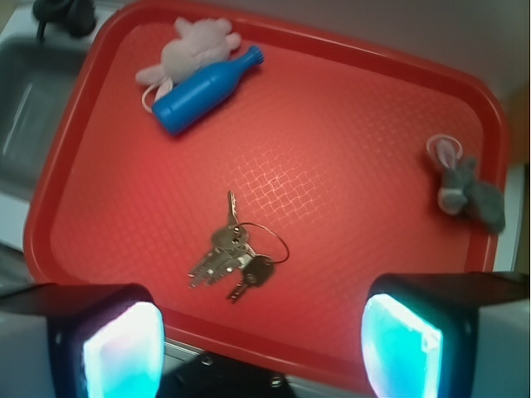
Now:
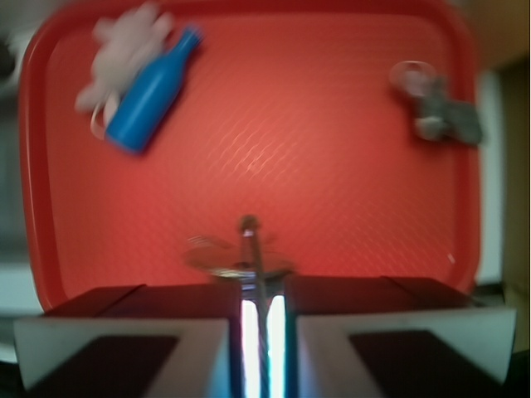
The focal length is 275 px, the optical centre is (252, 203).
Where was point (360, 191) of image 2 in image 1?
[368, 242]
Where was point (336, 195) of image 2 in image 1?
[343, 237]
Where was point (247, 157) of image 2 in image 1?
[270, 173]
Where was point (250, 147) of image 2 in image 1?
[275, 165]
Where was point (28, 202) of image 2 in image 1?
[55, 146]
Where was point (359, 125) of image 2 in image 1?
[384, 178]
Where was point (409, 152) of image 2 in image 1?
[426, 219]
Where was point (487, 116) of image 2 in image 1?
[510, 209]
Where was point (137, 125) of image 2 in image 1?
[180, 111]
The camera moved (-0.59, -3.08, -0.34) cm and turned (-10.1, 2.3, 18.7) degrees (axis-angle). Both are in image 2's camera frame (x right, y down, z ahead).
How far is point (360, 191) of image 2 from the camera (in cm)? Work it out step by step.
Match in image 1: (368, 242)
Lens distortion: small
With the camera's turn undone = (368, 242) rotated by (10.1, -2.3, -18.7) degrees = (354, 157)
Parallax in y = 157 − 191 = -34 px
Pixels from centre = 157 − 203 = -46 px
Depth = (focal length × move down − pixels from centre × move ahead) ÷ parallax = (275 × (-3.08) − (-46) × (-0.34)) ÷ (-34) = (-847 − 15.64) ÷ (-34) = -862.64 ÷ (-34) = 25.4 cm
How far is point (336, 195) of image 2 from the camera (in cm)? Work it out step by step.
Match in image 1: (343, 237)
Lens distortion: small
With the camera's turn undone = (343, 237) rotated by (10.1, -2.3, -18.7) degrees = (330, 160)
Parallax in y = 160 − 195 = -35 px
Pixels from centre = 160 − 203 = -43 px
Depth = (focal length × move down − pixels from centre × move ahead) ÷ parallax = (275 × (-3.08) − (-43) × (-0.34)) ÷ (-35) = (-847 − 14.62) ÷ (-35) = -861.62 ÷ (-35) = 24.6 cm
